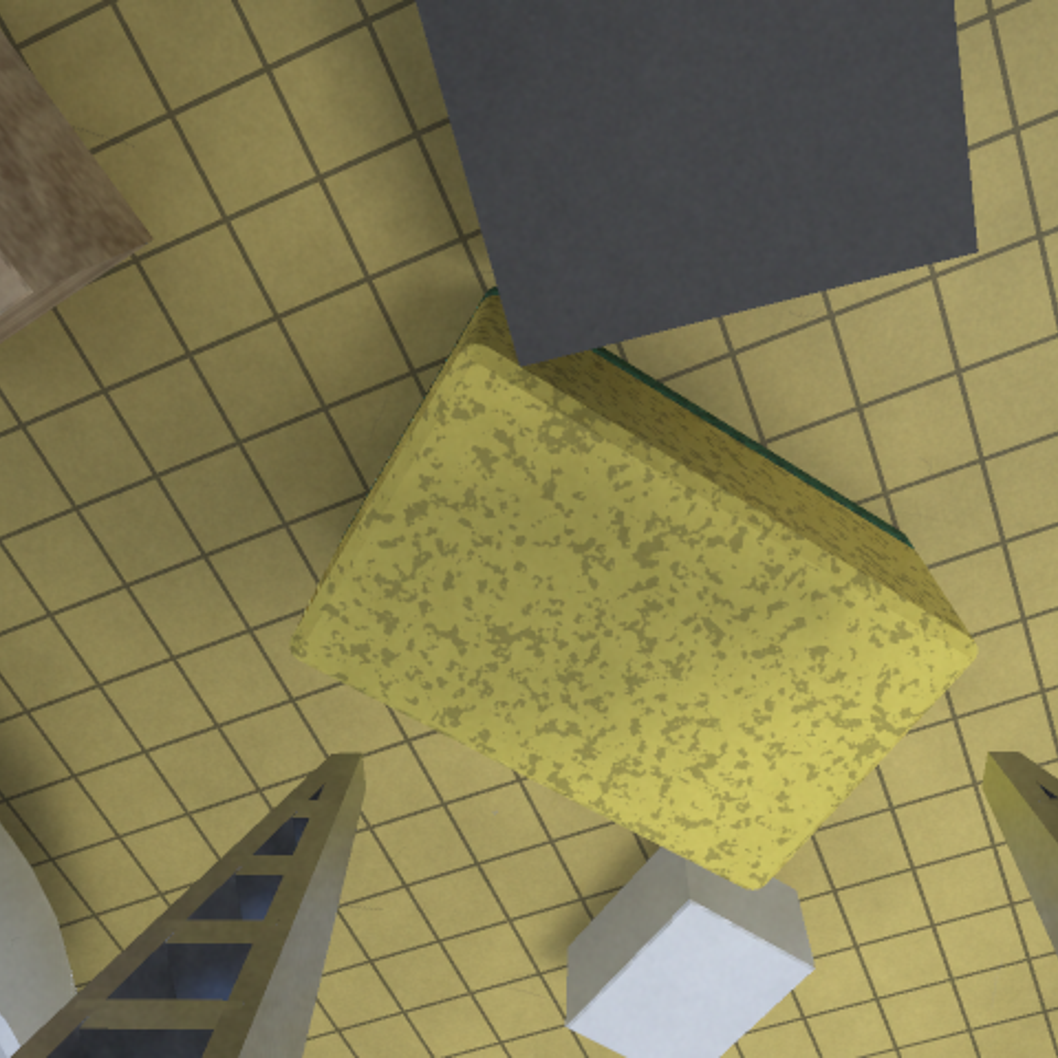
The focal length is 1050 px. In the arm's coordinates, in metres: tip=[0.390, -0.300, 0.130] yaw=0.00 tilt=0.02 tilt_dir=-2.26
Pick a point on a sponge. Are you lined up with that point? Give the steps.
Sponge: at (631, 605)
Going straight down, the gripper lands at: (655, 620)
Gap right in the picture ≈ -0.004 m
Gap up in the picture ≈ 0.002 m
Picture right, in the arm's axes = (cos(yaw), sin(yaw)) = (cos(0.00), sin(0.00)) = (1.000, 0.000)
Picture up, in the arm's axes = (-sin(yaw), cos(yaw)) = (0.000, 1.000)
Move = gap right · picture right + gap up · picture up = -0.004 · (1.000, 0.000) + 0.002 · (0.000, 1.000) = (-0.004, 0.002) m
Goal = tip + move = (0.390, -0.300) + (-0.004, 0.002) = (0.386, -0.298) m
Length of the move = √((-0.004)² + 0.002²) = 0.004 m
Lined up (within 0.02 m)? 0.004 < 0.02, so yes
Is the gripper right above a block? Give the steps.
Block: at (684, 962)
Going straight down, the gripper lands at: (655, 620)
Gap right in the picture ≈ 0.008 m
Gap up in the picture ≈ -0.086 m
Picture right, in the arm's axes = (cos(yaw), sin(yaw)) = (cos(0.00), sin(0.00)) = (1.000, 0.000)
Picture up, in the arm's axes = (-sin(yaw), cos(yaw)) = (0.000, 1.000)
Move = gap right · picture right + gap up · picture up = 0.008 · (1.000, 0.000) + (-0.086) · (0.000, 1.000) = (0.008, -0.086) m
Goal = tip + move = (0.390, -0.300) + (0.008, -0.086) = (0.398, -0.386) m
Length of the move = √(0.008² + (-0.086)²) = 0.086 m
Lined up (within 0.02 m)? 0.086 ≥ 0.02, so no
